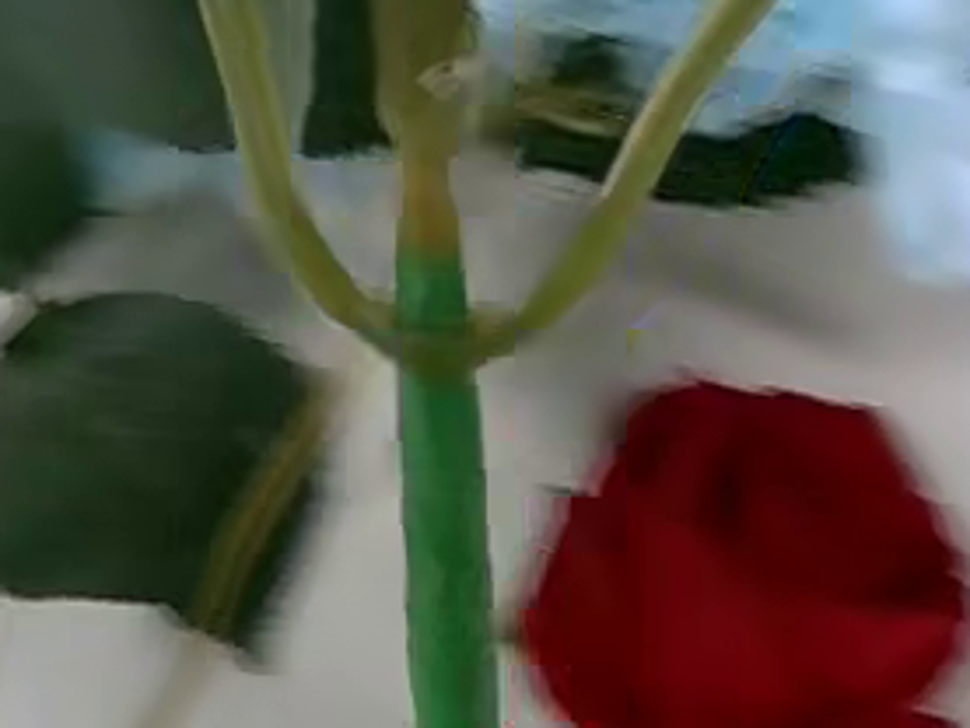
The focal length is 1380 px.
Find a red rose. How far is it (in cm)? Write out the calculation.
Location: (730, 603)
Edge pixels: (538, 591), (958, 651)
Apparent size = sqrt((958 - 538)^2 + (651 - 591)^2) = 424 px
Physical size: about 6.9 cm
Depth = focal length * physical size / apparent size = 1380 * 6.9 / 424 = 22.5 cm
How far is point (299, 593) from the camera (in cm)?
32.9
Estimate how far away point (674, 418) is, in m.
0.236
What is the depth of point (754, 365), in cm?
27.6
